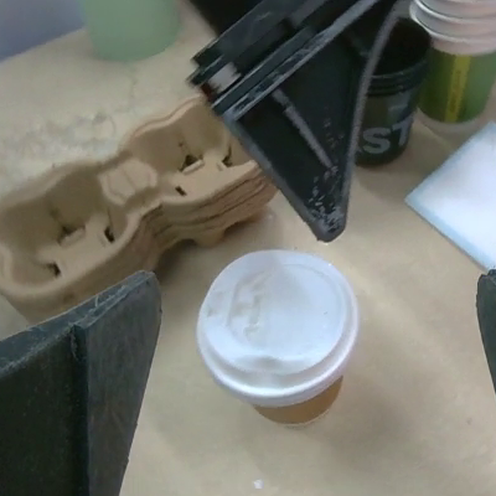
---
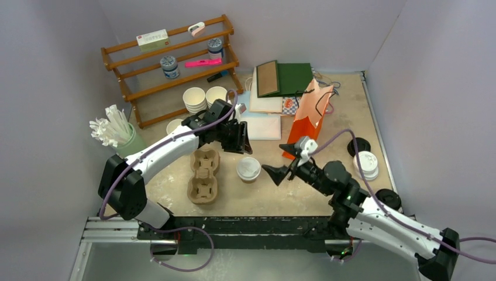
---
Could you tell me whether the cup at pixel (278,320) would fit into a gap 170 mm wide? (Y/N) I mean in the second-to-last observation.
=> Y
